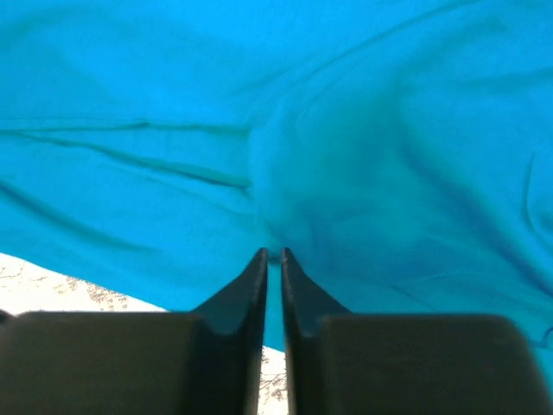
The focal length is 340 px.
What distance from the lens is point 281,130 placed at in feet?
0.580

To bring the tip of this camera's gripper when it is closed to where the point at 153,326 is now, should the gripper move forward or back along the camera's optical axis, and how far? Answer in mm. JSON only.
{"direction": "back", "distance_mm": 116}

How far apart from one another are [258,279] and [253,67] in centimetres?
12.4

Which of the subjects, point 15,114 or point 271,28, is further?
point 15,114

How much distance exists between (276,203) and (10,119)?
8.97 inches

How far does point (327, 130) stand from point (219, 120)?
6.4cm

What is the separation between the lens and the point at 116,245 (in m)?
0.251

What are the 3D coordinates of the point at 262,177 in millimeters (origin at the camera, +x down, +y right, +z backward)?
(-18, -8, -186)

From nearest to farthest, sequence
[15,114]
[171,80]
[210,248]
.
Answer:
[171,80], [210,248], [15,114]

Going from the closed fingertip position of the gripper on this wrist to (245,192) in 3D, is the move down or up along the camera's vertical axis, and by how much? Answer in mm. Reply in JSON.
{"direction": "up", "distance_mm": 30}

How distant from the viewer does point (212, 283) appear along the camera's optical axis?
0.227m

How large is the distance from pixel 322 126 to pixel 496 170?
81 mm

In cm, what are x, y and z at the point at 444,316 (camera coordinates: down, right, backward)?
(1.1, 1.7, -3.4)

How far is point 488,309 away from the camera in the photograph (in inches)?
6.48

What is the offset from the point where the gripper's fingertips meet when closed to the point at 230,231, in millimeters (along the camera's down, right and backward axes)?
(-7, -28, -62)

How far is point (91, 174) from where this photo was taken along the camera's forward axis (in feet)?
0.794

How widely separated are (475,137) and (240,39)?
12.5 centimetres

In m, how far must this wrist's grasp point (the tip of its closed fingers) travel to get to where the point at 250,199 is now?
0.056

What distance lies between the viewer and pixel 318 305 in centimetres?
8.4

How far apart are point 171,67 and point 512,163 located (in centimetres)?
18.3

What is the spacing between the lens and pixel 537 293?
0.512 feet

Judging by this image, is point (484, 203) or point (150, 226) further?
point (150, 226)

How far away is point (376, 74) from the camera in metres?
0.155

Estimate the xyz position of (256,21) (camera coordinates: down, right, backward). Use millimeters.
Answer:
(-97, -11, -172)

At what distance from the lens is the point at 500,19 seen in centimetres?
13.3

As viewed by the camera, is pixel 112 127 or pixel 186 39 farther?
pixel 112 127

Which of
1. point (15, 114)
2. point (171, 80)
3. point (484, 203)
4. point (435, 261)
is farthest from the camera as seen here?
point (15, 114)
